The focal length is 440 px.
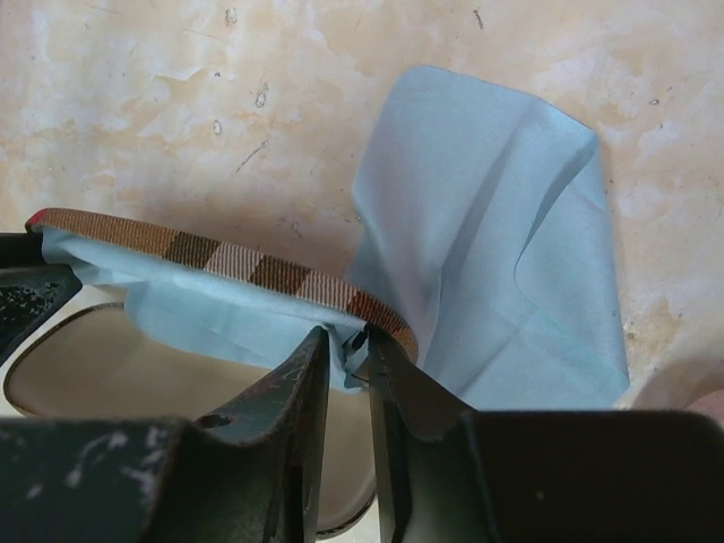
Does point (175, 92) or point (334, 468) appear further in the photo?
point (175, 92)

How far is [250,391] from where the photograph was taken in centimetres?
9.1

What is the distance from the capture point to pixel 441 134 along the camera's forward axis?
0.542 feet

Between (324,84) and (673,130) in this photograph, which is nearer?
(673,130)

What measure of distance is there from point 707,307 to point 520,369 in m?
0.063

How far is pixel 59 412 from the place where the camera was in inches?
6.21

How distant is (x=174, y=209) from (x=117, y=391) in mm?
84

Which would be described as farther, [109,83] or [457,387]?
[109,83]

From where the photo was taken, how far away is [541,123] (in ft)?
0.507

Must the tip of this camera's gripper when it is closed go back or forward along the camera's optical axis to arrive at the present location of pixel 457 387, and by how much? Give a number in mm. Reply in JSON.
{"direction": "forward", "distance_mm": 21}

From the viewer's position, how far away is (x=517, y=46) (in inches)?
6.16

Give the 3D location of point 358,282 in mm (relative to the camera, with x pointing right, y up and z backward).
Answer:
(-2, -3, -179)

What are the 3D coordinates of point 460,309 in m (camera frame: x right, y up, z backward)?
(0.038, -0.013, -0.168)

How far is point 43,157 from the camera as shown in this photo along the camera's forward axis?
0.228m

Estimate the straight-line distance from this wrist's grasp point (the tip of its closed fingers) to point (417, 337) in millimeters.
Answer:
31

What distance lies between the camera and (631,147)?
0.486 ft

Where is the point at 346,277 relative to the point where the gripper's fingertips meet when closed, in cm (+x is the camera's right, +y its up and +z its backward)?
(-0.2, 1.9, -3.3)

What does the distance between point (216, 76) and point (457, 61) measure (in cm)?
10.4

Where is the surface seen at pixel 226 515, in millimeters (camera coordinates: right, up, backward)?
(-12, -22, -40)

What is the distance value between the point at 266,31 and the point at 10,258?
13.5 cm

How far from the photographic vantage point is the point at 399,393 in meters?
0.089

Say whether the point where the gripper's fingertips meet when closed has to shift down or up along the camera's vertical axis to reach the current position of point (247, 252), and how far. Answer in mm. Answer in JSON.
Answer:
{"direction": "up", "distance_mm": 27}

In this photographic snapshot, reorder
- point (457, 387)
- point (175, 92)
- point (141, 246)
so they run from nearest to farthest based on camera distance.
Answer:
point (141, 246)
point (457, 387)
point (175, 92)

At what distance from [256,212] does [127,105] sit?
0.087 m

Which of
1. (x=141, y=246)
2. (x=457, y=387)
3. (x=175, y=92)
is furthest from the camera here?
(x=175, y=92)

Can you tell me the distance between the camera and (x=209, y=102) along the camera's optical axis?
196 mm

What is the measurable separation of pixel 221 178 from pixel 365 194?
72 millimetres
